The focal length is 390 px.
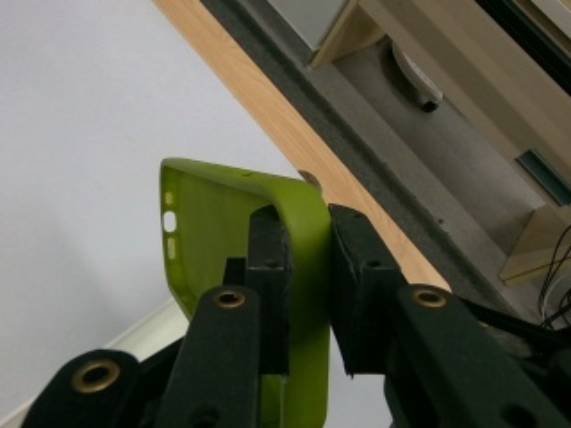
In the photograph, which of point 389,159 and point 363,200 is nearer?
point 363,200

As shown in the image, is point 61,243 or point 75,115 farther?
point 75,115

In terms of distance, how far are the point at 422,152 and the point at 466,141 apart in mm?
350

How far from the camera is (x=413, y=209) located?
149.9cm

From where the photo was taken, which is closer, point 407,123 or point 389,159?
point 389,159

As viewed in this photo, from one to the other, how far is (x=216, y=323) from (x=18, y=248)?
0.328 metres

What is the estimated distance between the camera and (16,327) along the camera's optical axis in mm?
288

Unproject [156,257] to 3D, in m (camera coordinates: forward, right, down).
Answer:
(0.362, -0.123, 0.042)

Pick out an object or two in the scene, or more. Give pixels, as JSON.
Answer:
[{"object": "case", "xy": [206, 232]}]

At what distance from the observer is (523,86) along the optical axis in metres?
1.195

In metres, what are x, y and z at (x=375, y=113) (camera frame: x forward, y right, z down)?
(1.684, 0.386, -0.434)

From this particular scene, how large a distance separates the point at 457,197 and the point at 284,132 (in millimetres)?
1327

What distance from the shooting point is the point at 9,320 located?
0.946ft

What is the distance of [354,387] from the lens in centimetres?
39.2

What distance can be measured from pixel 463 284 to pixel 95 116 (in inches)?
54.41

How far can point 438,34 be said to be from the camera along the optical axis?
1.284m

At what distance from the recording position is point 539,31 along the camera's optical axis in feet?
2.809

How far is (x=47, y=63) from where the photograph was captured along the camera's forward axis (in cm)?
40.6
